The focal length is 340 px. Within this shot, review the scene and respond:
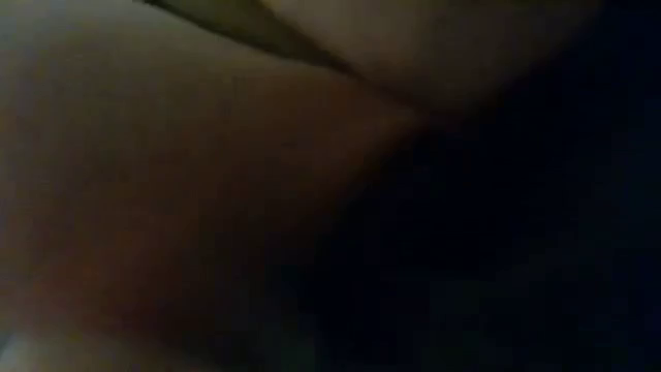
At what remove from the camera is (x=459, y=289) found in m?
0.061

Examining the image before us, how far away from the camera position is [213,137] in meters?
0.061
